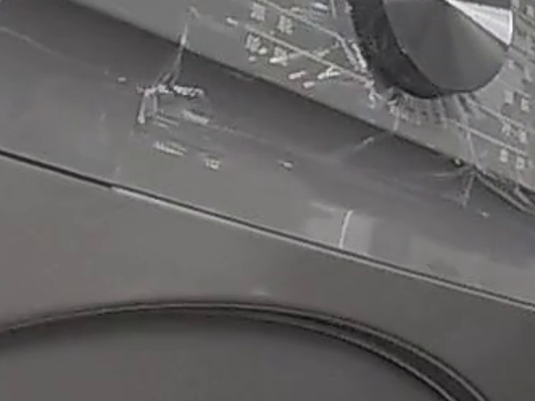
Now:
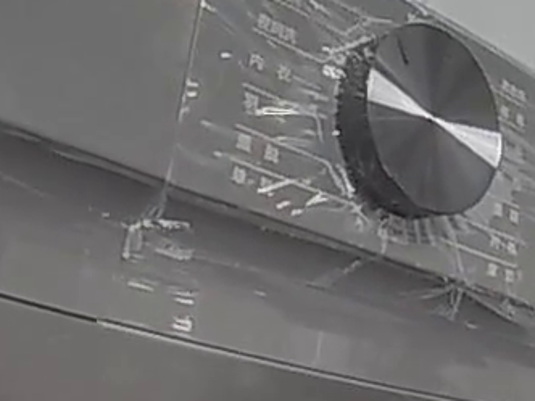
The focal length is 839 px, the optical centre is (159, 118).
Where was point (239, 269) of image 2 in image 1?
[254, 141]
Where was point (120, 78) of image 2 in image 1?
out of view
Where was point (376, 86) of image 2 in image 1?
out of view
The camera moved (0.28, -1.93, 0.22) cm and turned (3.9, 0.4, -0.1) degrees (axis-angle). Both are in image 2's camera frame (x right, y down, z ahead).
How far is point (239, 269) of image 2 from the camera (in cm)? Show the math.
In image 1: (254, 141)
Lens distortion: small
With the camera's turn undone = (254, 141) rotated by (-3.9, -0.4, 0.1) degrees = (248, 198)
Parallax in y = 198 - 269 = -71 px
Pixels from centre = 198 - 118 = 80 px
Depth = (focal length * move down - pixels from centre * move ahead) / parallax = (839 * (-1.93) - 80 * 0.22) / (-71) = (-1619.27 - 17.6) / (-71) = -1636.87 / (-71) = 23.1 cm
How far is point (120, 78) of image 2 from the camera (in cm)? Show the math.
In image 1: out of view, so can't triangulate
Depth by eye ~ 20.5 cm
